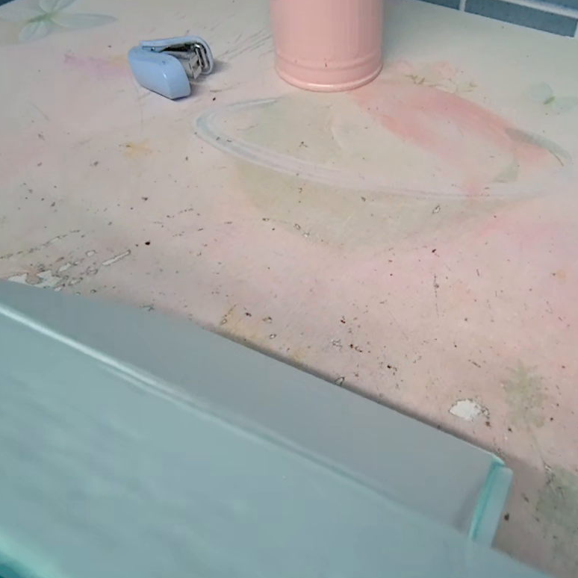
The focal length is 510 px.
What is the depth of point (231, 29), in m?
0.483
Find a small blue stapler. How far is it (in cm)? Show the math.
Location: (166, 61)
Edge pixels: (133, 73), (213, 63)
Span in pixels = √((213 - 133)² + (73 - 63)²) = 81 px
Actual span ≈ 6.3 cm
Depth = focal length × actual span / span in pixels = 510 × 6.3 / 81 = 39.7 cm
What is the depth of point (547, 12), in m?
0.513
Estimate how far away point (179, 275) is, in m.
0.288
